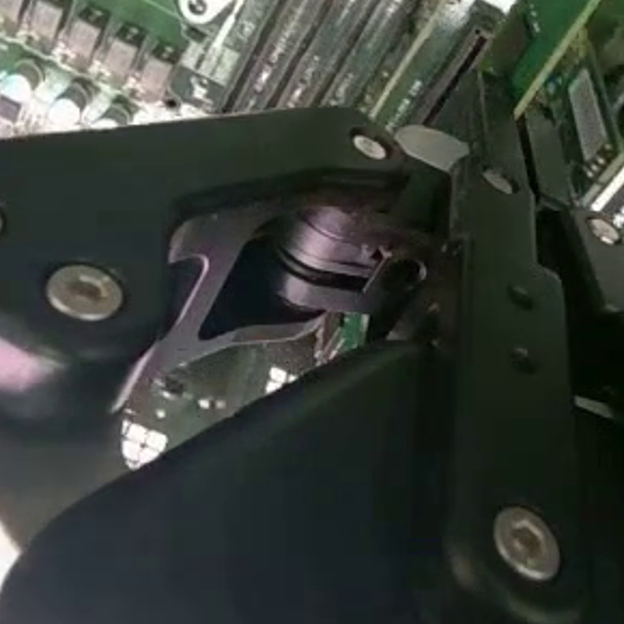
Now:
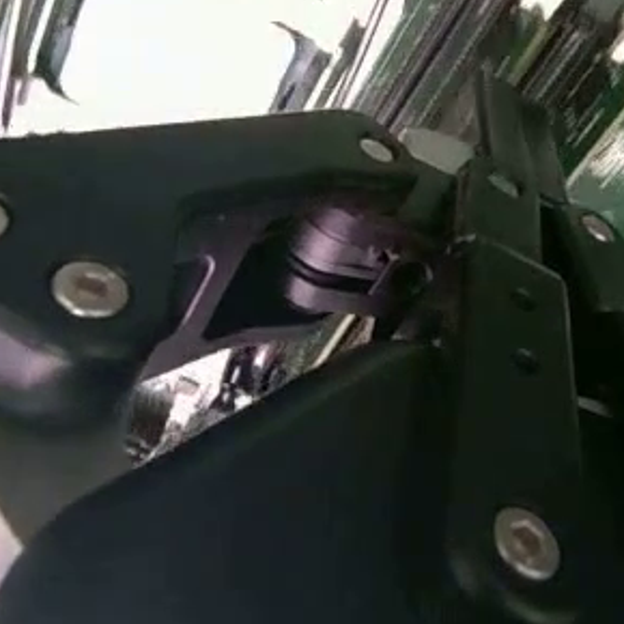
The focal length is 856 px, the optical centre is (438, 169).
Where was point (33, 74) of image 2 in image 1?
out of view
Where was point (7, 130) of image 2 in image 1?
out of view
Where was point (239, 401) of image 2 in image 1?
hidden
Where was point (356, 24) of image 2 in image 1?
out of view
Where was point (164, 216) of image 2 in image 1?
on the gripper
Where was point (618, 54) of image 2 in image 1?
out of view
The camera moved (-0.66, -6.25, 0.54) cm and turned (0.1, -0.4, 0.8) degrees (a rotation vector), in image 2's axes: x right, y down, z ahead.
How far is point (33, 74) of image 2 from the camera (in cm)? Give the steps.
Match in image 1: out of view, so can't triangulate
Estimated depth ≈ 19.0 cm
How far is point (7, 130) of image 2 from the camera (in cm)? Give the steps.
Match in image 1: out of view, so can't triangulate
Estimated depth ≈ 20.0 cm
